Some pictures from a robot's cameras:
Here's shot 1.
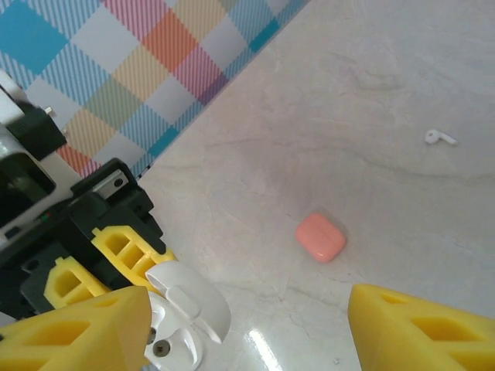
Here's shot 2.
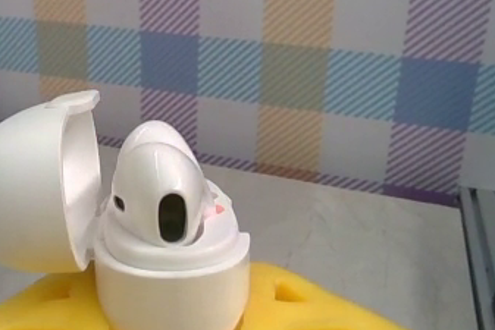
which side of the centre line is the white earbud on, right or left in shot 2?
left
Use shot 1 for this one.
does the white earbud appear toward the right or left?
right
